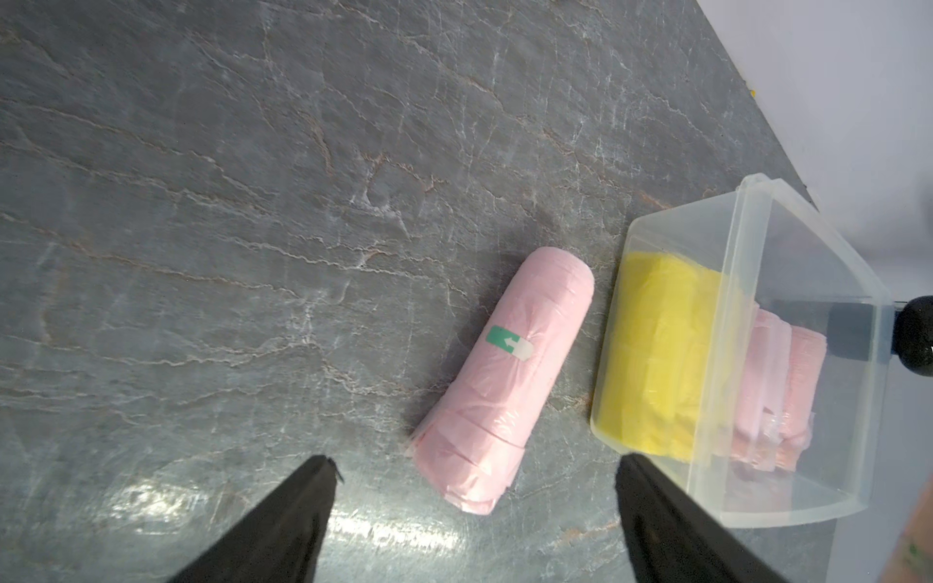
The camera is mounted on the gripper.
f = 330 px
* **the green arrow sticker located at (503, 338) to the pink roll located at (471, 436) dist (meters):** 0.050
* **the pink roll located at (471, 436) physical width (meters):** 0.048
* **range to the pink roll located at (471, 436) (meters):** 0.163
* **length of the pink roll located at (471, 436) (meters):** 0.140
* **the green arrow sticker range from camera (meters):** 0.181
